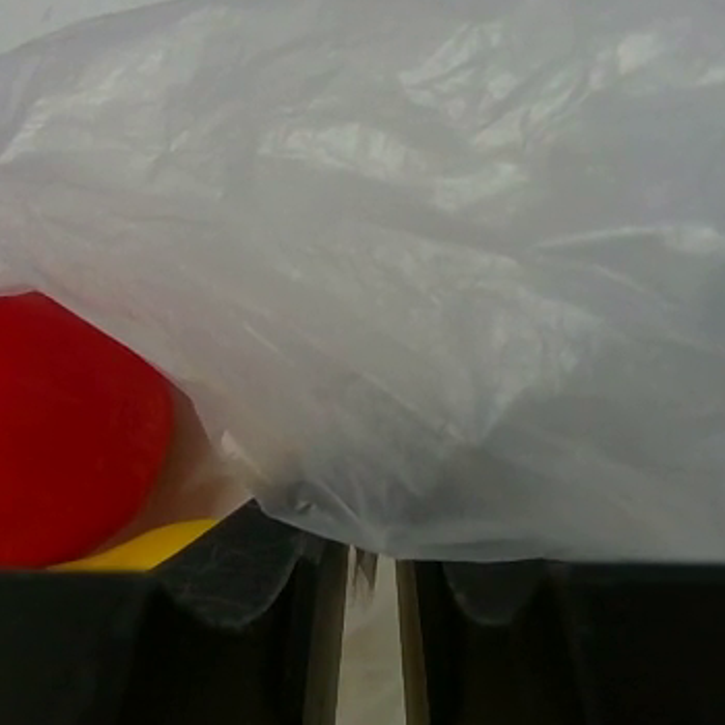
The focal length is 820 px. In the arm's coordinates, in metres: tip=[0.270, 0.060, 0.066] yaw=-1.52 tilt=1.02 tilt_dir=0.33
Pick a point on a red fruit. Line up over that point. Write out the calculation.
Red fruit: pixel (11, 423)
Where the gripper would land: (472, 432)
Error right in the image ≈ -0.101 m
Error up in the image ≈ 0.003 m
Image right, in the arm's axes = (cos(yaw), sin(yaw)) = (cos(-1.52), sin(-1.52)) = (0.051, -0.999)
Image up, in the arm's axes = (-sin(yaw), cos(yaw)) = (0.999, 0.051)
Move = error right · image right + error up · image up = -0.101 · (0.051, -0.999) + 0.003 · (0.999, 0.051) = (-0.002, 0.101) m
Target = tip + move = (0.270, 0.060) + (-0.002, 0.101) = (0.268, 0.161) m
Distance to move = √((-0.002)² + 0.101²) = 0.101 m
Lined up before moving (within 0.02 m)? 0.101 ≥ 0.02, so no
